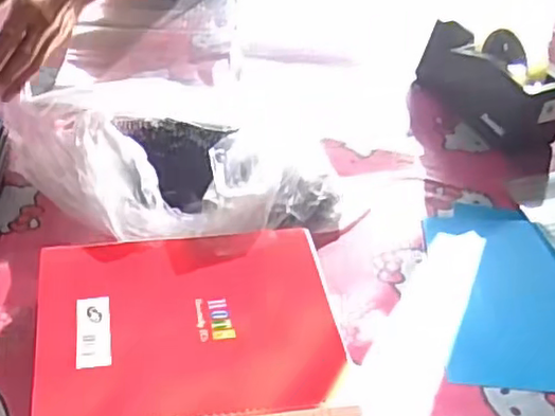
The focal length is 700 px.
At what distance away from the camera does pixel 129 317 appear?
58.9 cm

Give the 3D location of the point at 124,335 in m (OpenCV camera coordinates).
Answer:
(-0.128, 0.106, 0.575)

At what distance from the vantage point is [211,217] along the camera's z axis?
2.190 ft

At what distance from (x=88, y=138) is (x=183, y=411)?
1.058ft

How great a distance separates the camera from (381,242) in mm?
743

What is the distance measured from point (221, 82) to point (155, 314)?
18.34 inches

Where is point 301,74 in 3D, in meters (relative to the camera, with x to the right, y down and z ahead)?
(0.035, -0.198, 1.042)

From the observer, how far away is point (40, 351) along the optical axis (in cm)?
54.9

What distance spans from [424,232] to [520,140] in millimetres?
201

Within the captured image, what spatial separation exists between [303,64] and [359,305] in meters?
0.52

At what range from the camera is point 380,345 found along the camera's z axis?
2.106ft

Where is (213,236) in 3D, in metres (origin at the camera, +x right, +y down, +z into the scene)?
(-0.062, 0.028, 0.672)

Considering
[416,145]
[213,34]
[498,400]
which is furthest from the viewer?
[213,34]

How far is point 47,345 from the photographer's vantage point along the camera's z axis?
555mm

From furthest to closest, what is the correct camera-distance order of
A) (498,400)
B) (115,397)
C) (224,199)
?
(224,199)
(498,400)
(115,397)

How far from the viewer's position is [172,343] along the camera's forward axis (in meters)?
0.57

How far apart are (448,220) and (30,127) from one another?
480 mm

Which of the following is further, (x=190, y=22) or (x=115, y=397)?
(x=190, y=22)

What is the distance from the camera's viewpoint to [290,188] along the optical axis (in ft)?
2.38

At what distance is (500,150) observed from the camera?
87.1cm

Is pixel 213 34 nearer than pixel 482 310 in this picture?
No

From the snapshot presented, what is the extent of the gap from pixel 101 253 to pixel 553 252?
459mm

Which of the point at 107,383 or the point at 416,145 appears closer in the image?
the point at 107,383
